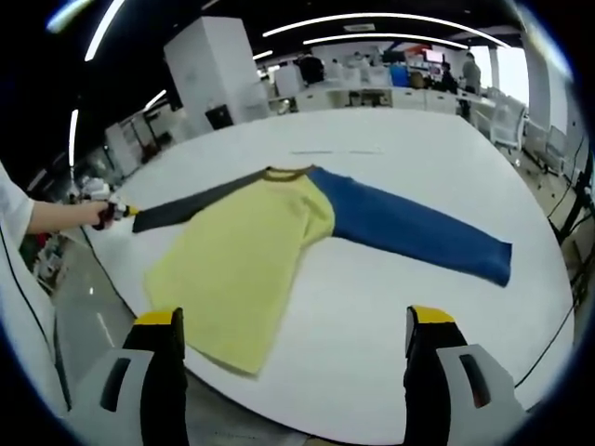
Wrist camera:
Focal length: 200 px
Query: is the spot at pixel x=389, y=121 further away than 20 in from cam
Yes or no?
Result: yes
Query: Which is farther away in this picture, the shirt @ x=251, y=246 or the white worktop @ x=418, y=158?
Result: the white worktop
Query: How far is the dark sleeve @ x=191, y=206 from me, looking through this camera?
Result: 19 in
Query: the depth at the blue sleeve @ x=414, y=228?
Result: 10 in
